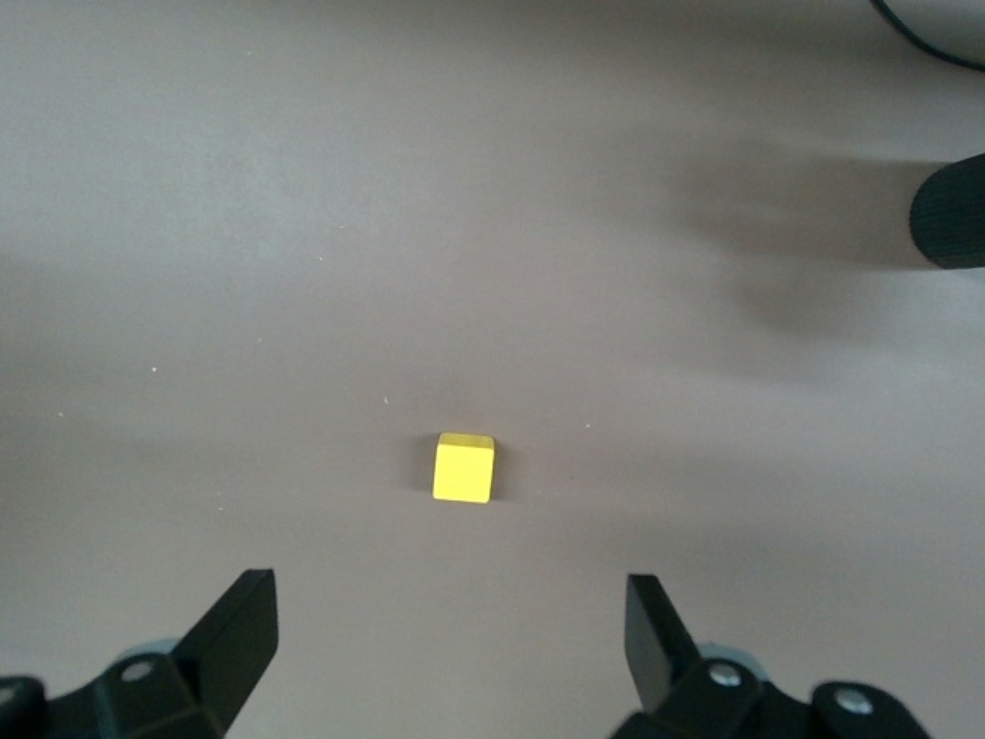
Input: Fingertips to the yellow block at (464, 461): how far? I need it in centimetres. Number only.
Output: 36
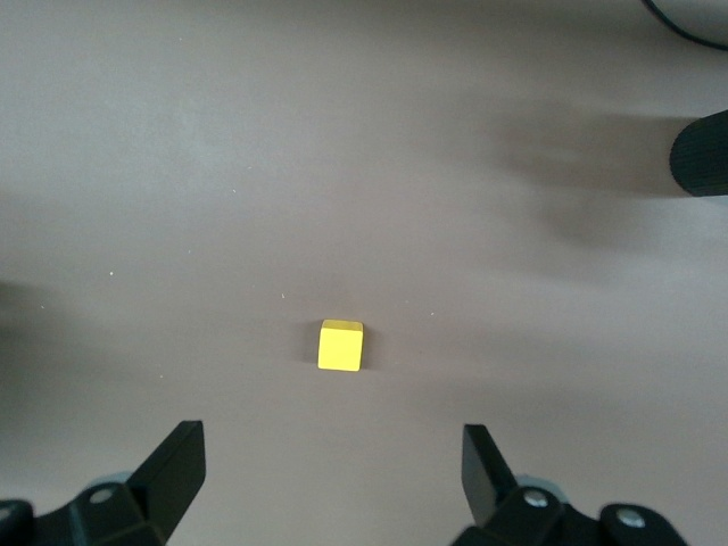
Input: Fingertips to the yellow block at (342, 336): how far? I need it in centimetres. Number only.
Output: 36
